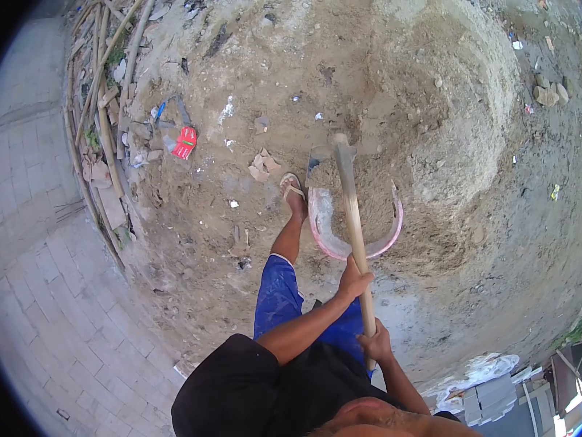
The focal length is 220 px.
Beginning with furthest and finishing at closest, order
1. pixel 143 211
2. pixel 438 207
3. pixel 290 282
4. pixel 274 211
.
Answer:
pixel 143 211 → pixel 274 211 → pixel 438 207 → pixel 290 282

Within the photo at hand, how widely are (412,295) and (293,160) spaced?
3.927 feet

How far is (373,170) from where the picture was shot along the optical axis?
905 millimetres

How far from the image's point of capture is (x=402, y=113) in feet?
2.383

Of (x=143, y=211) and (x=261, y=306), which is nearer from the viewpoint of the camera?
(x=261, y=306)

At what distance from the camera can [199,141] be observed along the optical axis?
1.011 m

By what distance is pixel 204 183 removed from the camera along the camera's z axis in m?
1.126

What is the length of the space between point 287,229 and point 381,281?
78.1 cm

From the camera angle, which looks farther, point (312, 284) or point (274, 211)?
point (312, 284)

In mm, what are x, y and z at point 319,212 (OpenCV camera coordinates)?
(137, -27, 1059)

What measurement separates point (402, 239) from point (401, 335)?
91.7 centimetres

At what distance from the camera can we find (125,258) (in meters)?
1.460

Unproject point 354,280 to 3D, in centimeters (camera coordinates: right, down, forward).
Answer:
(15.7, 15.6, 53.3)

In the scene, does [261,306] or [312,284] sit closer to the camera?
[261,306]

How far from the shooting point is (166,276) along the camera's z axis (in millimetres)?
1491

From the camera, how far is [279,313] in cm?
63.7

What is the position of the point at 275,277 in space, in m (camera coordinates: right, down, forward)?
(-0.052, 0.187, 0.698)

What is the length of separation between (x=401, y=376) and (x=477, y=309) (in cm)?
151.8

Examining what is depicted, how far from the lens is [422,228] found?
1075 millimetres

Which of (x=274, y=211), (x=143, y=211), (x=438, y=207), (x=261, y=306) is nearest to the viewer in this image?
(x=261, y=306)

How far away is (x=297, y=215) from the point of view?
3.439ft

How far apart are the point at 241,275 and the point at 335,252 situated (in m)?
0.678

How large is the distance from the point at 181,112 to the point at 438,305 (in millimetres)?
2013
